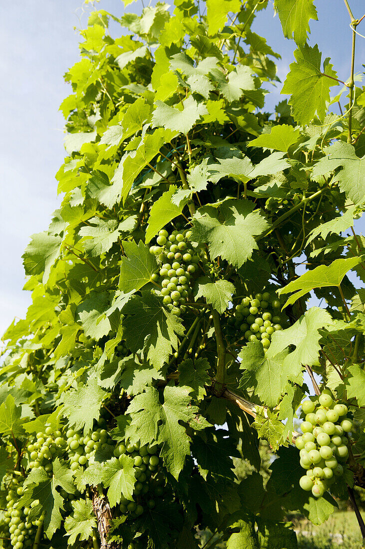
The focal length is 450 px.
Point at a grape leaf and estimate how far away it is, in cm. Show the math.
Location: (165, 423)
Edges: (149, 387), (182, 468)
Size in pixels = √((182 − 149)² + (468 − 387)²) = 87 px
True size ≈ 14.6 cm
Depth = focal length × true size ÷ size in pixels = 450 × 14.6 ÷ 87 = 75.5 cm
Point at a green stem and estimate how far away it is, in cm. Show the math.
Location: (351, 79)
Edges: (344, 0), (349, 141)
Size in pixels = √((349 − 344)² + (141 − 0)²) = 141 px
True size ≈ 23.1 cm
Depth = focal length × true size ÷ size in pixels = 450 × 23.1 ÷ 141 = 73.7 cm
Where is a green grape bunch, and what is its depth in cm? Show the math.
Location: (322, 442)
Edges: (317, 497), (327, 390)
Size in pixels = √((327 − 317)² + (497 − 390)²) = 107 px
True size ≈ 15.0 cm
Depth = focal length × true size ÷ size in pixels = 450 × 15.0 ÷ 107 = 63.1 cm
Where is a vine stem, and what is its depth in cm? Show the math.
Location: (219, 348)
Edges: (214, 309), (222, 384)
Size in pixels = √((222 − 214)² + (384 − 309)²) = 75 px
True size ≈ 14.0 cm
Depth = focal length × true size ÷ size in pixels = 450 × 14.0 ÷ 75 = 84.0 cm
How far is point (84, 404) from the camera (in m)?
0.899
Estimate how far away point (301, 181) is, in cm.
80.4
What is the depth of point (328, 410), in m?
0.649
